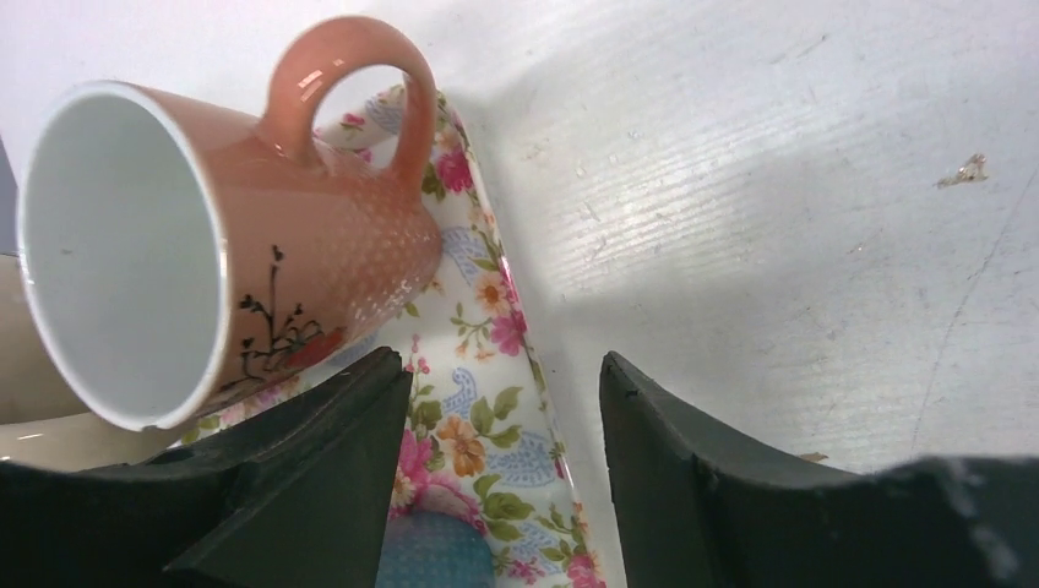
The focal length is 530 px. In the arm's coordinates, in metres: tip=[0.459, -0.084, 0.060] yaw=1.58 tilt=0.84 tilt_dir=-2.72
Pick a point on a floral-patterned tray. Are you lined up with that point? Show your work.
Floral-patterned tray: at (482, 466)
Where the gripper would land if it went straight down: (558, 331)
Offset right in the image ≈ -0.032 m
Offset up in the image ≈ -0.059 m
Image right, in the arm's axes = (cos(yaw), sin(yaw)) = (cos(1.58), sin(1.58)) = (-0.009, 1.000)
Image up, in the arm's axes = (-sin(yaw), cos(yaw)) = (-1.000, -0.009)
Move = offset right × image right + offset up × image up = -0.032 × (-0.009, 1.000) + (-0.059) × (-1.000, -0.009) = (0.059, -0.031) m
Target = tip + move = (0.459, -0.084) + (0.059, -0.031) = (0.518, -0.115) m
Length of the move = √(0.059² + (-0.031)²) = 0.067 m
Lined up (within 0.02 m)? 0.067 ≥ 0.02, so no
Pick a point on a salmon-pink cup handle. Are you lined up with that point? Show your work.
Salmon-pink cup handle: at (352, 43)
Where the gripper would land if it went straight down: (558, 331)
Offset right in the image ≈ -0.019 m
Offset up in the image ≈ 0.077 m
Image right, in the arm's axes = (cos(yaw), sin(yaw)) = (cos(1.58), sin(1.58)) = (-0.009, 1.000)
Image up, in the arm's axes = (-sin(yaw), cos(yaw)) = (-1.000, -0.009)
Move = offset right × image right + offset up × image up = -0.019 × (-0.009, 1.000) + 0.077 × (-1.000, -0.009) = (-0.077, -0.020) m
Target = tip + move = (0.459, -0.084) + (-0.077, -0.020) = (0.382, -0.104) m
Length of the move = √((-0.077)² + (-0.020)²) = 0.080 m
Lined up (within 0.02 m)? 0.080 ≥ 0.02, so no
